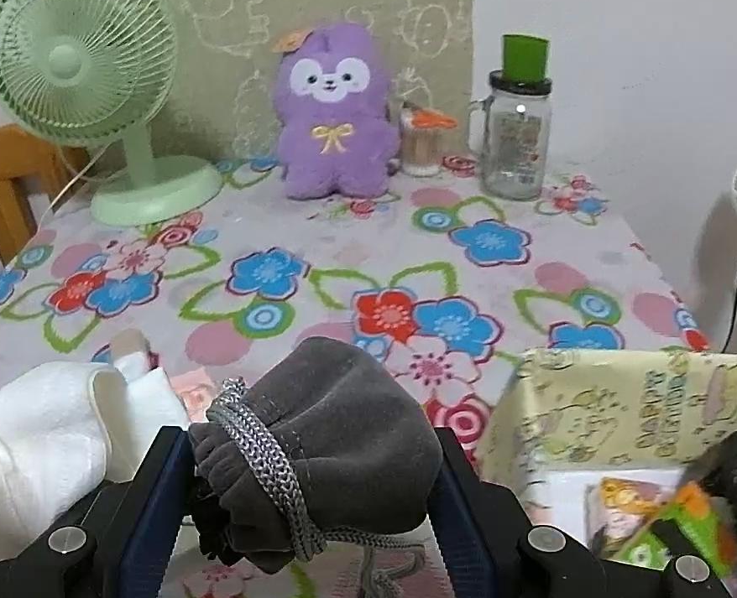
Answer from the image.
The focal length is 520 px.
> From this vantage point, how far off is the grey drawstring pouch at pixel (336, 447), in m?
around 0.107 m
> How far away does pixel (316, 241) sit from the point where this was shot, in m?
around 0.505 m
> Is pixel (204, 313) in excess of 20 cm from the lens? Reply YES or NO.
YES
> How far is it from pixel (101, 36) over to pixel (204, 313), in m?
around 0.277 m
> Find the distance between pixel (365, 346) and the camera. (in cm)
around 38.2 cm
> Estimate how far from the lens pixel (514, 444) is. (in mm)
around 209 mm
